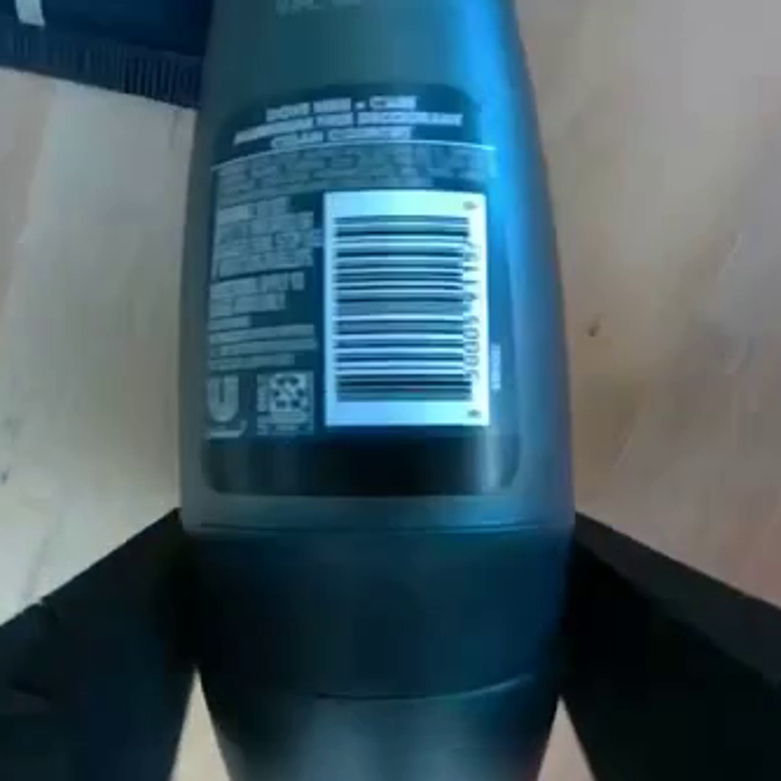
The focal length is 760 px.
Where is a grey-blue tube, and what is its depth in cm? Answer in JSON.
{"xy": [377, 478], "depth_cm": 7.5}
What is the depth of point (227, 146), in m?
0.080
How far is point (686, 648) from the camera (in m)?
0.074
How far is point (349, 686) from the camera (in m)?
0.077
